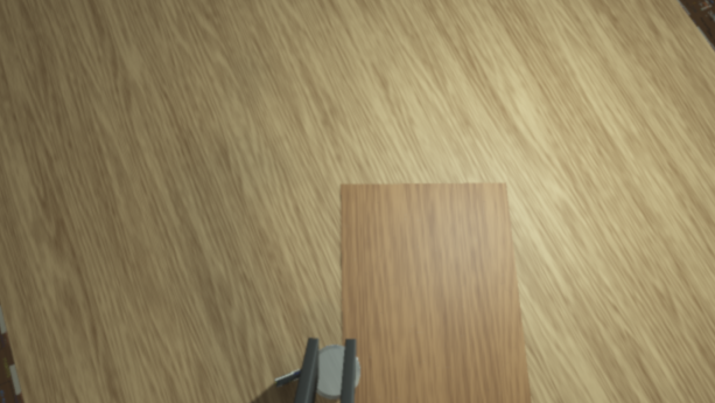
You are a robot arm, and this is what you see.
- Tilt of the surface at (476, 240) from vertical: 90 deg
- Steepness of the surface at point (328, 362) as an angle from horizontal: 0 deg
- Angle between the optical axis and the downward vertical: 18 deg
